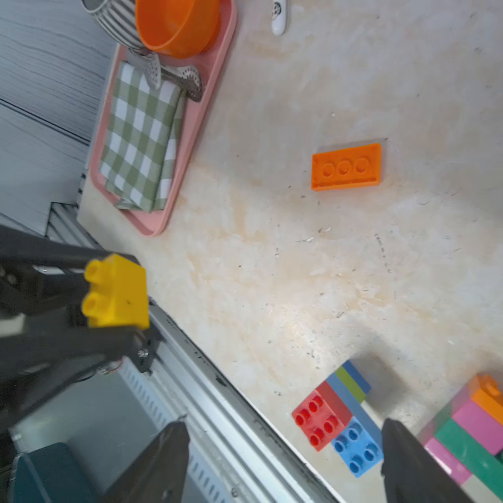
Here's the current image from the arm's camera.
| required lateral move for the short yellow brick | left |
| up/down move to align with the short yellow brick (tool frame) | 2.6 centimeters up |
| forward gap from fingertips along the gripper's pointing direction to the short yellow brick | 3.9 centimeters |
